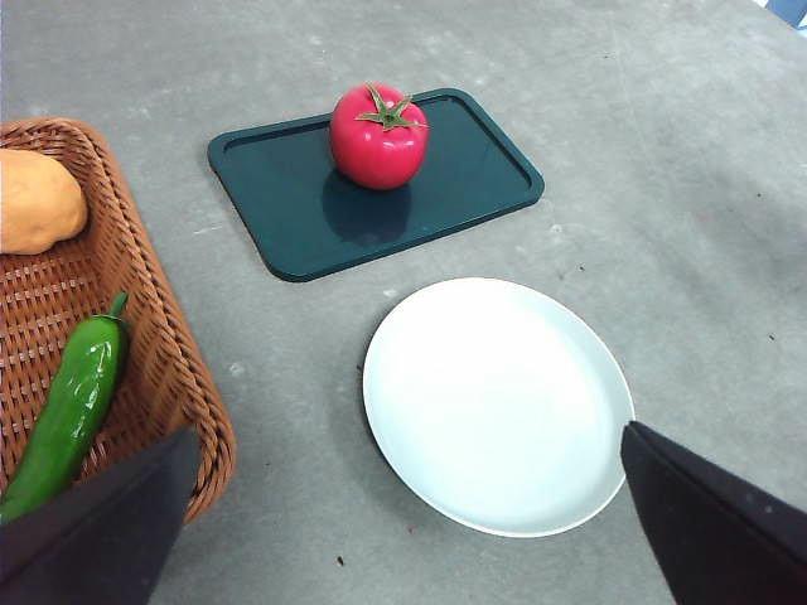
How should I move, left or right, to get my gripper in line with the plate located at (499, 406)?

right

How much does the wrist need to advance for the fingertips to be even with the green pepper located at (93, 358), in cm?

18.2

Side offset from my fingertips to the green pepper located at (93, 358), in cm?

left: 17.7

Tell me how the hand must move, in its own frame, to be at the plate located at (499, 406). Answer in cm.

right: 5.8, down: 13.2, forward: 23.7

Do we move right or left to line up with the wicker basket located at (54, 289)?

left

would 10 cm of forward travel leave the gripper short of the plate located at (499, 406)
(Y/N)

Y

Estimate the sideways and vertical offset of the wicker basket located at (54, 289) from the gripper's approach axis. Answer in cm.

left: 23.2, down: 5.1

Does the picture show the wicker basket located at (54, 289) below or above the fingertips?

above

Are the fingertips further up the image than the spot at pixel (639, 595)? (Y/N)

Y

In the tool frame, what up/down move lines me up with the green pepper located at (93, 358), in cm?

down: 6.9

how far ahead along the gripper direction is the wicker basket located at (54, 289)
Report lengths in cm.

24.6

